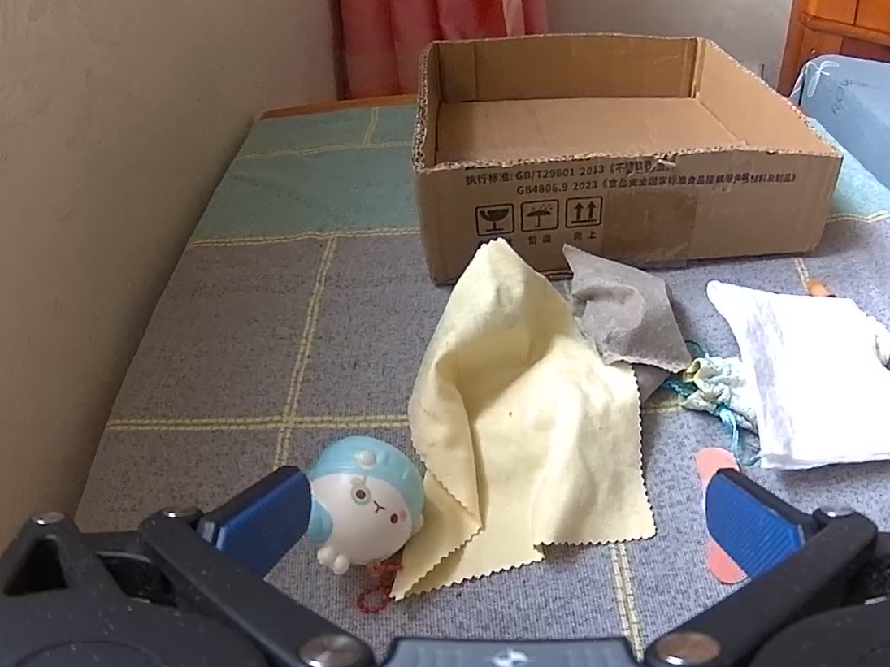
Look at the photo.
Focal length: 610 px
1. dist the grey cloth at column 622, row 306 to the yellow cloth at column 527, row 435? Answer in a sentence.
The segment joining the grey cloth at column 622, row 306 and the yellow cloth at column 527, row 435 has a length of 7.8 cm.
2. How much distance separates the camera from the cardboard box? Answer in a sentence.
The range from the camera to the cardboard box is 30.7 cm.
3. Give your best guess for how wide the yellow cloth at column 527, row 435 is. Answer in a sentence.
The physical width of the yellow cloth at column 527, row 435 comes out to 10.0 cm.
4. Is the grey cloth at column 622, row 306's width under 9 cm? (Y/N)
Y
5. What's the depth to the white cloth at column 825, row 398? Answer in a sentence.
The distance between the camera and the white cloth at column 825, row 398 comes out to 25.9 cm.
